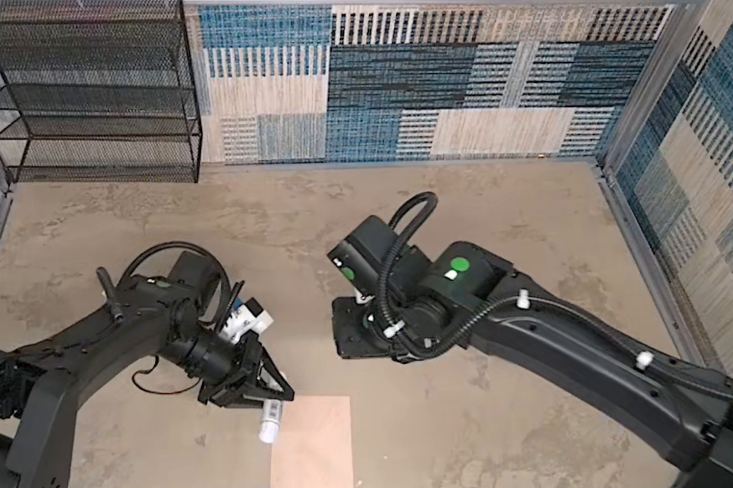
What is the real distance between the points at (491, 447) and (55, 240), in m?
0.791
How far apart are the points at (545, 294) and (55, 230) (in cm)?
88.1
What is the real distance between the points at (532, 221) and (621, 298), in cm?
19.7
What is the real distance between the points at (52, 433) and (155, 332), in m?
0.186
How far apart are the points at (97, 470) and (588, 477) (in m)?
0.668
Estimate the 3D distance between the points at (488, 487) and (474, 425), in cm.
8.3
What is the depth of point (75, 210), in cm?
117.2
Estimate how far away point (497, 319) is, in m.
0.510
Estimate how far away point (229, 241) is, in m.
1.126
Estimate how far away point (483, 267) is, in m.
0.547
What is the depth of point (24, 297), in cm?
105.2
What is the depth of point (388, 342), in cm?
66.1
